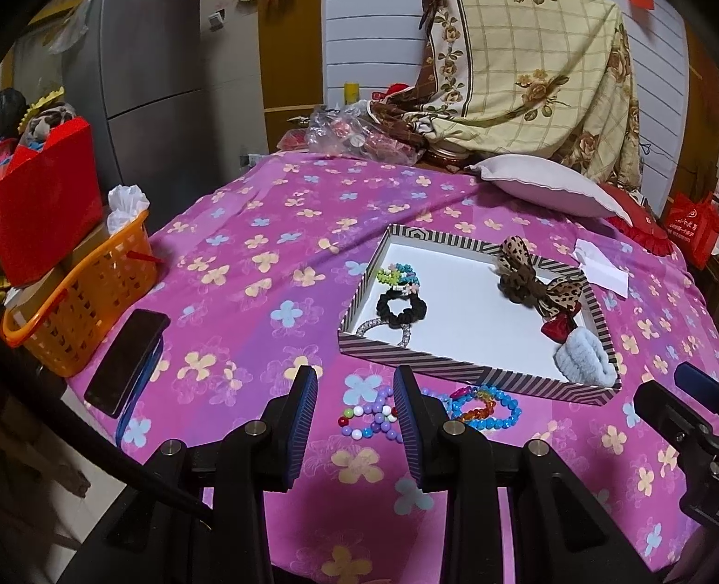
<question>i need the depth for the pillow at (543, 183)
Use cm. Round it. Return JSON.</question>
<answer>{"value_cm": 50}</answer>
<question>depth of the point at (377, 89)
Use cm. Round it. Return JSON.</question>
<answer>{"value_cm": 102}</answer>
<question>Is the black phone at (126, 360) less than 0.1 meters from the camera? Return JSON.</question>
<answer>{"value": false}</answer>
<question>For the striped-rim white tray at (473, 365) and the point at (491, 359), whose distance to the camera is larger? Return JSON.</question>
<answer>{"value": "point at (491, 359)"}</answer>
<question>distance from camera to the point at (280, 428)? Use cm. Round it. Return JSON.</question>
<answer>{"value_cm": 8}</answer>
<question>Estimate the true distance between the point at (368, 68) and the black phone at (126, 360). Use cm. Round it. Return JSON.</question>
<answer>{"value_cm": 132}</answer>
